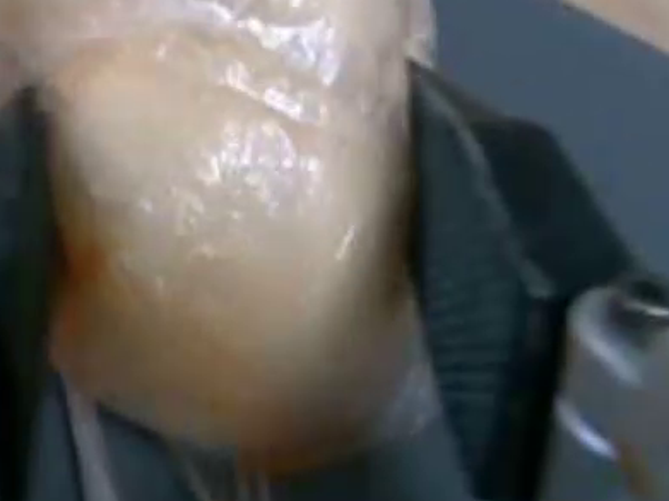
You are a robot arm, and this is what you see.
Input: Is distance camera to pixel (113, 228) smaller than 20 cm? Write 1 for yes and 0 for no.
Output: 1
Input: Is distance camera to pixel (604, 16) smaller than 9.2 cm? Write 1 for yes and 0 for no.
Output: 0
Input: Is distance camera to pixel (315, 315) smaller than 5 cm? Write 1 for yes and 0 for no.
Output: 0
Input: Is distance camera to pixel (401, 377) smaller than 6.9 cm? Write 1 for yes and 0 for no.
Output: 0
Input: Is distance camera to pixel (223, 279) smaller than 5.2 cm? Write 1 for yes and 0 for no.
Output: 0
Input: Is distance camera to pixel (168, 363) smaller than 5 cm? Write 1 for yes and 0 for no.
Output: 0
